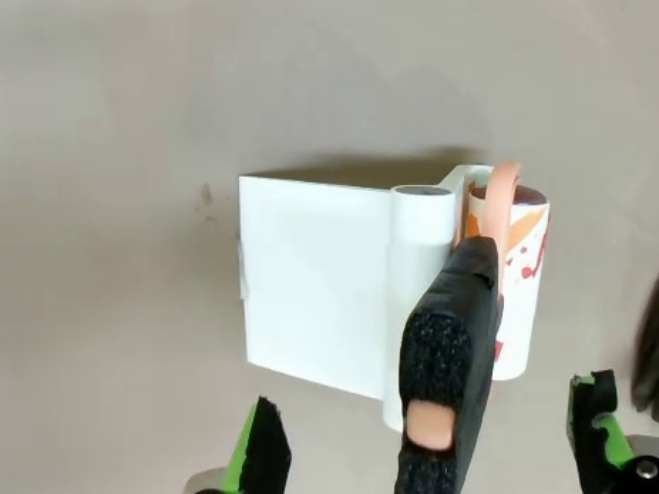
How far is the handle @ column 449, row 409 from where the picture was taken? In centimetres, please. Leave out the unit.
13.5
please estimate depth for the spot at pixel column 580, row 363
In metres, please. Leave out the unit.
0.370
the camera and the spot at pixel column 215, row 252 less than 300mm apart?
yes
